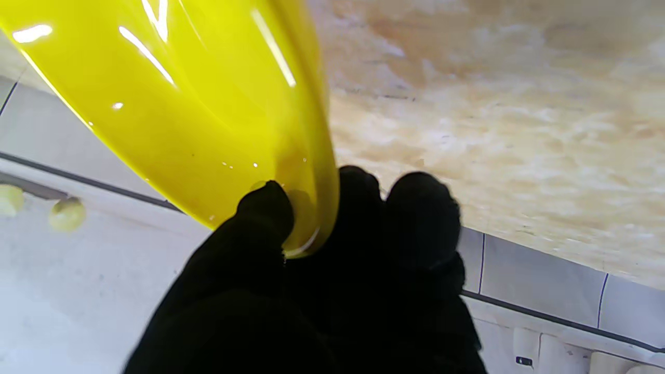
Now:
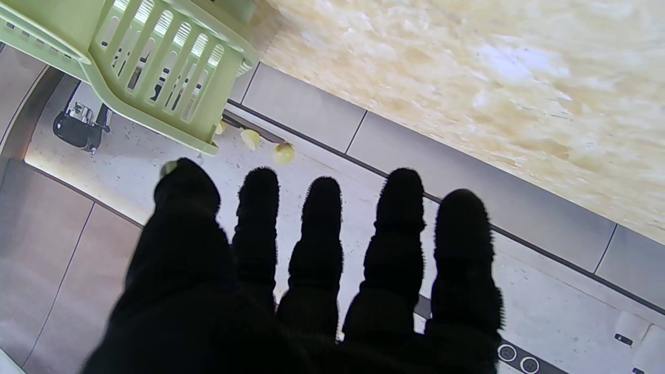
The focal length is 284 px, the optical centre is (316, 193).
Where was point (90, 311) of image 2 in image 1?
out of view
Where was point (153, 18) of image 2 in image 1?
out of view
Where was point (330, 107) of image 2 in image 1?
hidden
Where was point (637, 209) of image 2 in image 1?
[505, 216]
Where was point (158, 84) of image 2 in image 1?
out of view
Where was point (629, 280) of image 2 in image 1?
[511, 291]
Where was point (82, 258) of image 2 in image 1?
out of view
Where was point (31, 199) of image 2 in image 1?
out of view
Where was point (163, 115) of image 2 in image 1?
out of view
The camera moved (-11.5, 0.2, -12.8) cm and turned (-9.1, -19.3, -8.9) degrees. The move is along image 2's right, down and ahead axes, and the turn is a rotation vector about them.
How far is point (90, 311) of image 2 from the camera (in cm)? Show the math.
Same point in image 1: out of view, so can't triangulate
Estimated depth ≈ 63.7 cm
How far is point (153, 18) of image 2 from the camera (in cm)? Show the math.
Same point in image 1: out of view, so can't triangulate
Estimated depth ≈ 29.5 cm
